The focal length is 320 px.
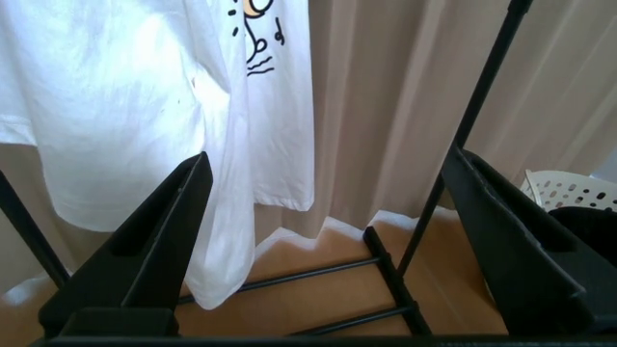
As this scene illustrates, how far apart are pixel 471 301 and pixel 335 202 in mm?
484

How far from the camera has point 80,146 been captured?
160 mm

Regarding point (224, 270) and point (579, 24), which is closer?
point (224, 270)

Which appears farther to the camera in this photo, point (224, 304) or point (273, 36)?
point (224, 304)

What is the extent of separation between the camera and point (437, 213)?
1147 millimetres

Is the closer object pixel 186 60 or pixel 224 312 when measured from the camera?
pixel 186 60

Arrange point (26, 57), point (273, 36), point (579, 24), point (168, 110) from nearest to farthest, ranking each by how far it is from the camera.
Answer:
point (26, 57)
point (168, 110)
point (273, 36)
point (579, 24)

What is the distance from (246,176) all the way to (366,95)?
1.427 feet

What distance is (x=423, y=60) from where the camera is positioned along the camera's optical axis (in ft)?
2.469

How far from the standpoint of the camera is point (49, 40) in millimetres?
135

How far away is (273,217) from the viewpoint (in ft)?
3.104

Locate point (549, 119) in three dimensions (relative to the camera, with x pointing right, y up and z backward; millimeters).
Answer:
(754, 174, -973)

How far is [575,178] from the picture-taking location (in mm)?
868

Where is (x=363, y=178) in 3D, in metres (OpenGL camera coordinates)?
(0.167, -0.012, -0.918)

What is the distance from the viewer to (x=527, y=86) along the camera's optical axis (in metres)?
0.817

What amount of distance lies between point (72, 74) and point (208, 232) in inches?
10.28

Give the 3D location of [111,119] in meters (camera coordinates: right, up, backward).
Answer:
(-0.101, 0.029, -0.162)

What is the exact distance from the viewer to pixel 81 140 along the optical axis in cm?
15.8

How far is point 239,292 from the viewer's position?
0.869 m

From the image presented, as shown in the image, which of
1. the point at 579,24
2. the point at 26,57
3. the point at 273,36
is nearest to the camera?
the point at 26,57

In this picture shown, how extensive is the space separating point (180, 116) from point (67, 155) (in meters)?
0.064

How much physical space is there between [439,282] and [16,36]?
1033 millimetres

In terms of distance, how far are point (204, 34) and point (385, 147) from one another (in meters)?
0.685
